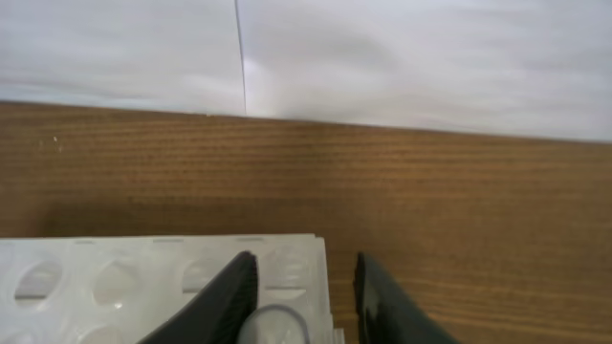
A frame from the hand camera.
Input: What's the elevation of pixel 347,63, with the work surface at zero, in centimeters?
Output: 6.6 centimeters
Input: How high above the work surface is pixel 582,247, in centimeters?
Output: 0.0 centimeters
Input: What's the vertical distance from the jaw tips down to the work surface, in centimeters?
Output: 11.2 centimeters
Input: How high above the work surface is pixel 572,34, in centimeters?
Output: 10.1 centimeters
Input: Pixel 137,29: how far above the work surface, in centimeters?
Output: 7.9 centimeters
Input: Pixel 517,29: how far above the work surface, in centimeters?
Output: 10.1 centimeters
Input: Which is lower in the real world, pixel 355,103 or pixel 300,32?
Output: pixel 355,103
